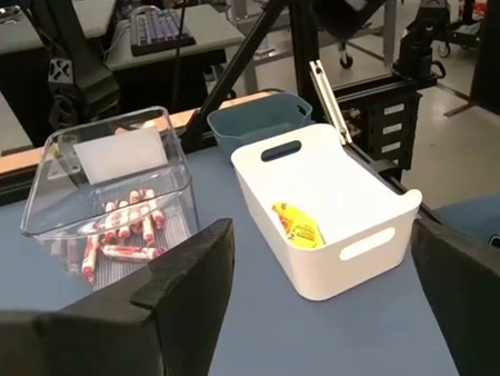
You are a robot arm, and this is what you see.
Prompt: What advance is still needed to bring the fingertips level with the yellow packet? Give it in cm. Round it.
Response: About 24 centimeters

Prompt: Is the fingertip distance to the white plastic bin located at (315, 179) shorter than 80 centimeters? Reply YES or NO.
Response: YES

Prompt: Is the gripper's aim off the yellow packet by no more than 5 centimeters? Reply YES or NO.
Response: NO

